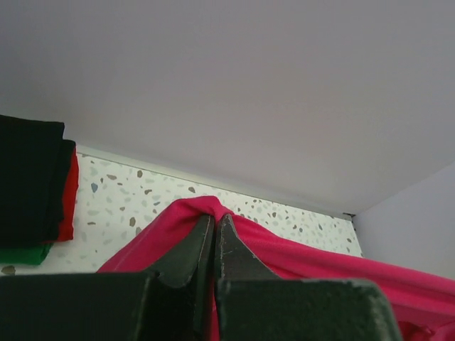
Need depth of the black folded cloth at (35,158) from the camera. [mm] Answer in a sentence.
I'd estimate 421 mm.
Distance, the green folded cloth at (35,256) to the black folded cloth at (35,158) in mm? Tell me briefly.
Best guess: 150 mm.
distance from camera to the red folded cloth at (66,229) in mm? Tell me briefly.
Looks like 444 mm.
